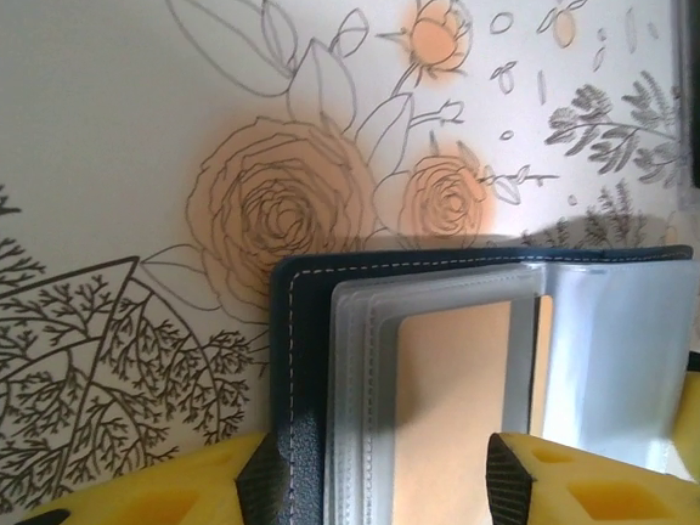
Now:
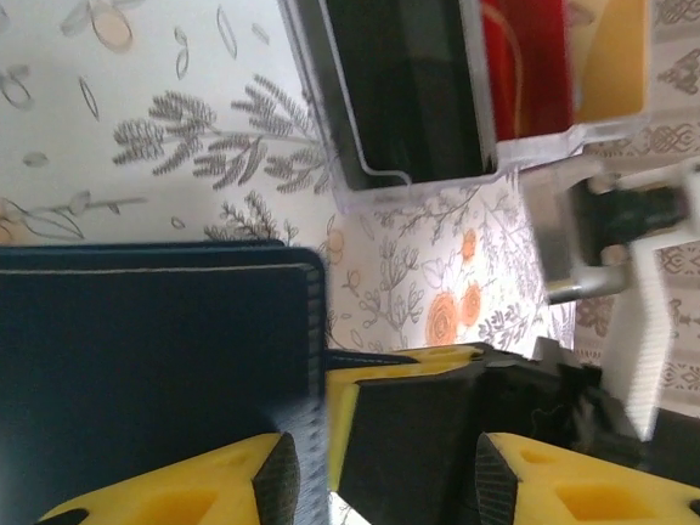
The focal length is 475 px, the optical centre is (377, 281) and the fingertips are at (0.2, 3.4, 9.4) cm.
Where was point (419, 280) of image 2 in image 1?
out of view
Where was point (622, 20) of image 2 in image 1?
out of view
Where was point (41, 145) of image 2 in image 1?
[512, 124]
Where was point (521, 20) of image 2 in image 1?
out of view
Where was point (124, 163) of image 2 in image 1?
[551, 144]
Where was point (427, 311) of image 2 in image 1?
out of view
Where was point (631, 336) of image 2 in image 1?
out of view
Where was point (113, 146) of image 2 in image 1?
[548, 129]
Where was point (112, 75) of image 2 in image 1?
[557, 68]
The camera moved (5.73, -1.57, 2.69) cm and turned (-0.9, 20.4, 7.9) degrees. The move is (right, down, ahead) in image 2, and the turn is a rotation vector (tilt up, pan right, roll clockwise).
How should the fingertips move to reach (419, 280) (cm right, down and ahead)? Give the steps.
Same point in image 1: out of view, so can't triangulate
Depth by eye ≈ 24.6 cm
Right of the camera = (x - centre x) × depth / focal length = (419 - 377) × 24.6 / 475 = 2.2 cm
Down from the camera = (y - centre y) × depth / focal length = (280 - 281) × 24.6 / 475 = -0.1 cm
Offset = (right, down, depth) - fingertips = (2.2, -0.1, 24.6) - (0.2, 3.4, 9.4) = (2.0, -3.5, 15.2) cm
Would closing now pinch that exact spot? no
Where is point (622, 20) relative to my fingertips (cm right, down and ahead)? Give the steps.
Same point in image 1: out of view, so can't triangulate
Depth by eye ≈ 16.6 cm
Right of the camera ≈ 8.7 cm
Down from the camera ≈ -9.3 cm
Offset = (right, down, depth) - fingertips = (8.7, -9.3, 16.6) - (0.2, 3.4, 9.4) = (8.5, -12.7, 7.2) cm
Would closing now pinch that exact spot? no
